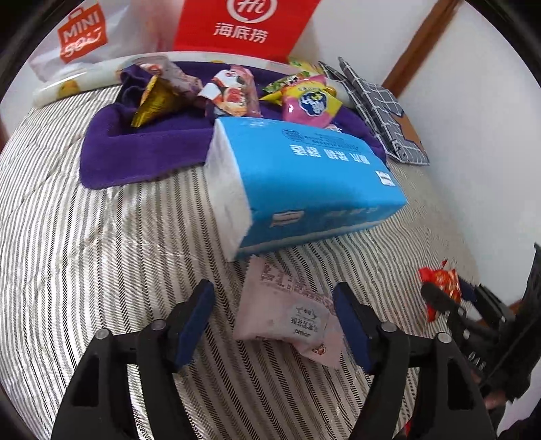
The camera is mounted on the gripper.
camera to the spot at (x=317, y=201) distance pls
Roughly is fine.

11 cm, roughly.

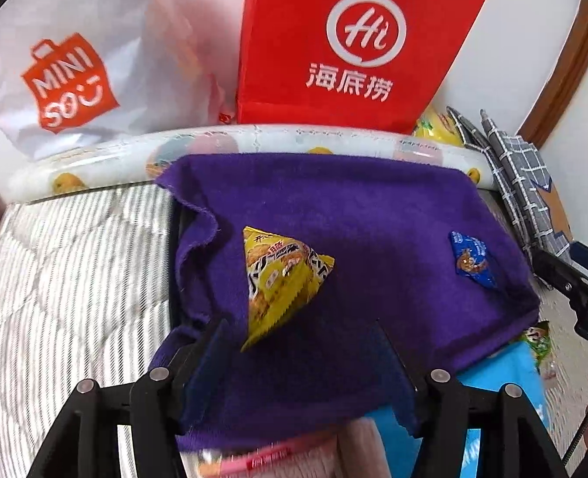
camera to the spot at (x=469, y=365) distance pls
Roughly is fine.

14 cm, roughly.

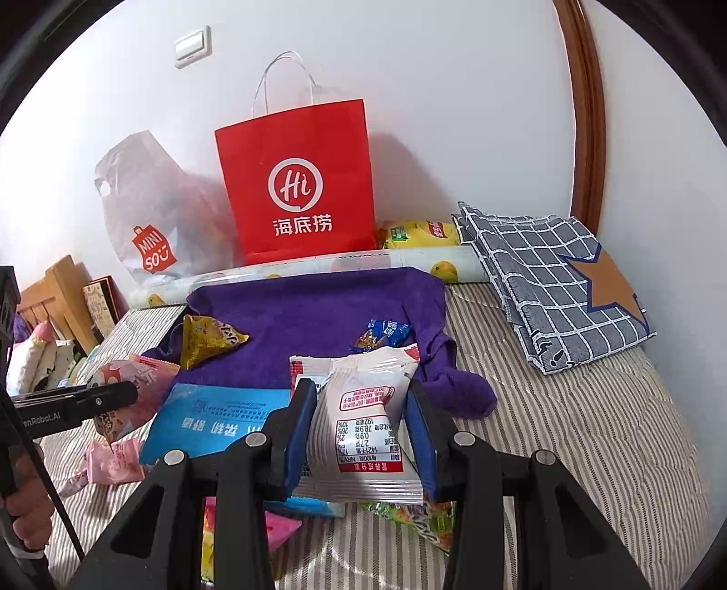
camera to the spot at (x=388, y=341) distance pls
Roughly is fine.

28 cm, roughly.

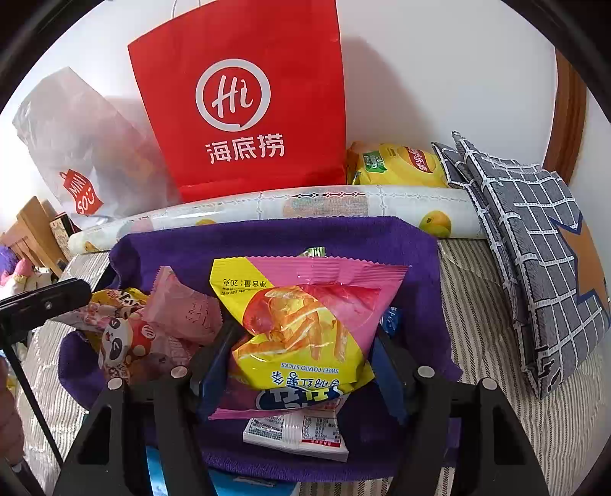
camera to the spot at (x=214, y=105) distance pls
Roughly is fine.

19 cm, roughly.

